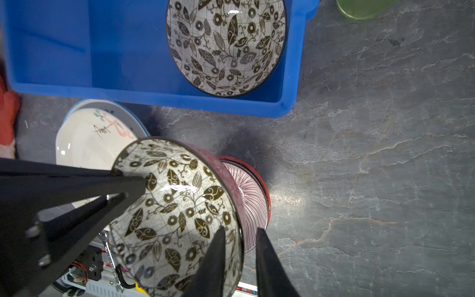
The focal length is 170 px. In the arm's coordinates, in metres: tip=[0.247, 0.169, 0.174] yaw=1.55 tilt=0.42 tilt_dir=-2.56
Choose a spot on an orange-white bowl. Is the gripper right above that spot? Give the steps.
Orange-white bowl: at (252, 203)
Where the gripper would land: (238, 238)
Error right in the picture ~ -0.007 m (measured in the arm's xy plane; from this camera angle, the point appears right of the landing spot)
Error up in the picture ~ -0.027 m (measured in the arm's xy plane; from this camera angle, the point appears above the landing spot)
Picture right, in the arm's axes = (cos(yaw), sin(yaw)) = (cos(1.55), sin(1.55)) = (0.021, 1.000)
Picture up, in the arm's axes = (-sin(yaw), cos(yaw)) = (-1.000, 0.021)
Move = error right * picture right + error up * picture up = -0.007 * (0.021, 1.000) + (-0.027) * (-1.000, 0.021) = (0.027, -0.008) m
Goal = tip + move = (0.247, 0.169) + (0.027, -0.008) = (0.274, 0.161) m
Length of the move = sqrt(0.027**2 + (-0.008)**2) = 0.028 m
Lined up (within 0.02 m)? 0.028 >= 0.02, so no
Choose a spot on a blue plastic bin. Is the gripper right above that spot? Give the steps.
Blue plastic bin: at (51, 46)
Where the gripper would land: (238, 238)
Error right in the picture ~ -0.313 m
Error up in the picture ~ 0.165 m
Picture right, in the arm's axes = (cos(yaw), sin(yaw)) = (cos(1.55), sin(1.55)) = (0.021, 1.000)
Picture up, in the arm's axes = (-sin(yaw), cos(yaw)) = (-1.000, 0.021)
Move = error right * picture right + error up * picture up = -0.313 * (0.021, 1.000) + 0.165 * (-1.000, 0.021) = (-0.172, -0.310) m
Goal = tip + move = (0.247, 0.169) + (-0.172, -0.310) = (0.075, -0.141) m
Length of the move = sqrt((-0.172)**2 + (-0.310)**2) = 0.355 m
Lined up (within 0.02 m)? 0.355 >= 0.02, so no
